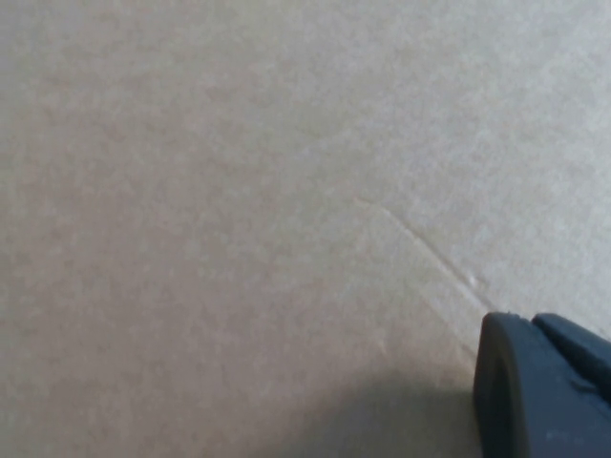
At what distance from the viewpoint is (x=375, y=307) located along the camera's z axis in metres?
0.121

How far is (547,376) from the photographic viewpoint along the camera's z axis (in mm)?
91

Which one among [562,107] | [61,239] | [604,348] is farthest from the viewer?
[562,107]

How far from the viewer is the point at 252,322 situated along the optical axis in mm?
118

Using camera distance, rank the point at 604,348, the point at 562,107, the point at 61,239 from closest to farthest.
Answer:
the point at 604,348
the point at 61,239
the point at 562,107

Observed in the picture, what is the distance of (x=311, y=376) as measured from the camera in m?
0.113

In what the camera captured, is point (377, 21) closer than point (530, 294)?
No

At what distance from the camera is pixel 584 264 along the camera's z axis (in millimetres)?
130

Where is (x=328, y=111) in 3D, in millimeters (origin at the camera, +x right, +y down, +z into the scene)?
(7, -32, 145)

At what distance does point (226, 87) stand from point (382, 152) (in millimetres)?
42

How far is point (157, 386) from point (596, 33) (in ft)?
0.499

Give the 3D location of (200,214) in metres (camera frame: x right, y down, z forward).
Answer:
(-0.022, -0.005, 0.128)

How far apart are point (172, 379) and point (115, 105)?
6.9 centimetres

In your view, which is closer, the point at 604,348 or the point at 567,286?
the point at 604,348

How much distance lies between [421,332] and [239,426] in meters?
0.041

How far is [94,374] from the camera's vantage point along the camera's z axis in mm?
110

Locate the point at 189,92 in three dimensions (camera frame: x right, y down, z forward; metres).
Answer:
(-0.027, -0.036, 0.144)

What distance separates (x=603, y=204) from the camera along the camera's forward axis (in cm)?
13.8

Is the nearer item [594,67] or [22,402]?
[22,402]

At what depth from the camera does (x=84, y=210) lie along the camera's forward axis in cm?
12.6

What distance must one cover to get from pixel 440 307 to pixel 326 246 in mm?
27

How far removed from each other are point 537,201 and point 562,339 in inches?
1.75

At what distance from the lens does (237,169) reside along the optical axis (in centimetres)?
13.5
